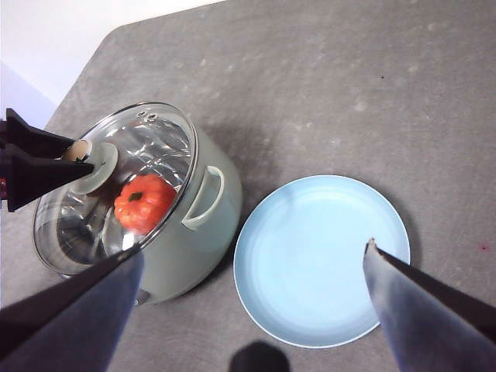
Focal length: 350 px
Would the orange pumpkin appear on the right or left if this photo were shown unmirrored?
Left.
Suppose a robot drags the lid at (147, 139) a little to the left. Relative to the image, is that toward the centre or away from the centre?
Away from the centre.
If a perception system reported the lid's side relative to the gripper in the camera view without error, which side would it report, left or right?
Left.
